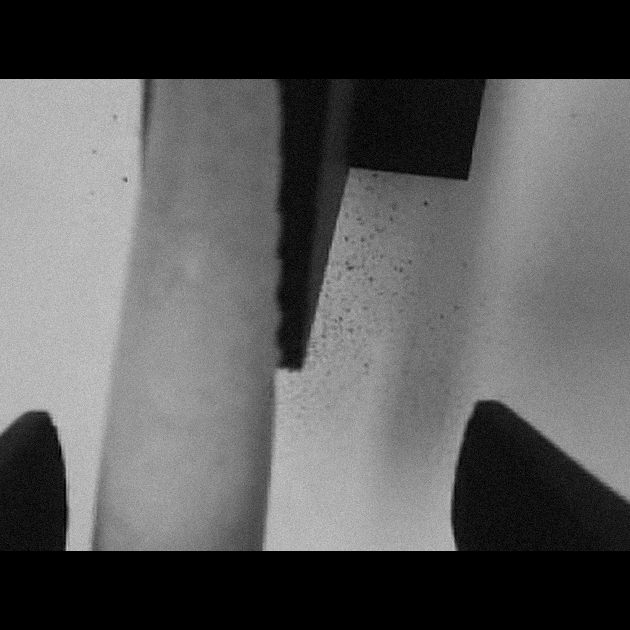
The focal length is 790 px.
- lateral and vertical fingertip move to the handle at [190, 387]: 0.7 centimetres left and 3.7 centimetres up
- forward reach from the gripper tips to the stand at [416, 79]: 9.4 centimetres
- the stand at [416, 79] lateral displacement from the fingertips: 3.9 centimetres right
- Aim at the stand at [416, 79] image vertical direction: Up
